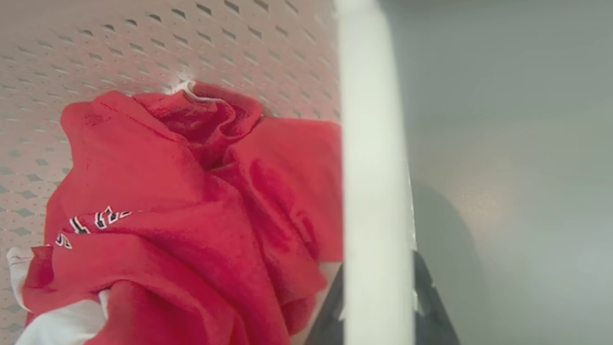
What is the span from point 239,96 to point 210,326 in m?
0.10

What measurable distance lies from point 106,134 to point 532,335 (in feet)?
0.68

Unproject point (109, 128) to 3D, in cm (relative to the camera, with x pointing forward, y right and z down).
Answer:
(19.5, -8.2, -1.8)

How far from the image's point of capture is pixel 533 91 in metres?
0.18

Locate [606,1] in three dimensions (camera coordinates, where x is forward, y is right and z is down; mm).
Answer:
(175, 132, -77)

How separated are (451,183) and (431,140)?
0.02m

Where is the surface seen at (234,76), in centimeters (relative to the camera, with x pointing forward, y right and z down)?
(19.4, -3.0, -4.1)

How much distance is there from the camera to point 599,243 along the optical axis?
6.37 inches

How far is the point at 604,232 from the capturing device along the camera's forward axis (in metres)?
0.16

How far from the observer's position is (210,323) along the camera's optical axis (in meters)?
0.15

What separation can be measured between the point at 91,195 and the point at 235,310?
81 mm

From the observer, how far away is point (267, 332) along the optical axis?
0.17 meters

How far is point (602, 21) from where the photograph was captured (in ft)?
0.57

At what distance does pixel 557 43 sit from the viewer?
18.2 cm

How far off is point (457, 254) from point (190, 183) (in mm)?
125

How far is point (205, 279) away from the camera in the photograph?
17.3 centimetres

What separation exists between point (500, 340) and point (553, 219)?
6.1 centimetres

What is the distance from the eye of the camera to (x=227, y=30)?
173mm
